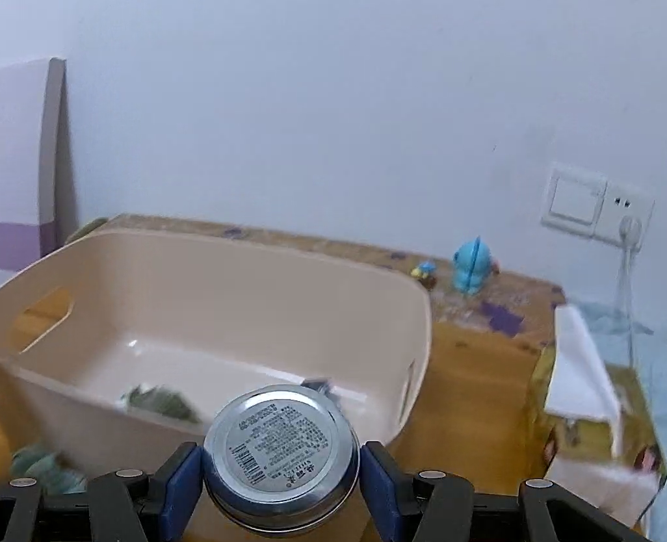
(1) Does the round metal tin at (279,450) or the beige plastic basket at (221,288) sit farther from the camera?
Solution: beige plastic basket
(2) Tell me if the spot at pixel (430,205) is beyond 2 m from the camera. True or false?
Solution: False
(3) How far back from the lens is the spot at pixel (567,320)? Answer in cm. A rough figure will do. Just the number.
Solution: 38
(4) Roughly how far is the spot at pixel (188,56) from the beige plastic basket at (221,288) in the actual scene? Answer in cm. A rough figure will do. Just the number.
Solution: 45
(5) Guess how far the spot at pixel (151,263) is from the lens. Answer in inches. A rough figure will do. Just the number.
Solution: 16
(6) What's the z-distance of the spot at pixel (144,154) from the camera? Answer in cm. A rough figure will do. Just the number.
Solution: 75
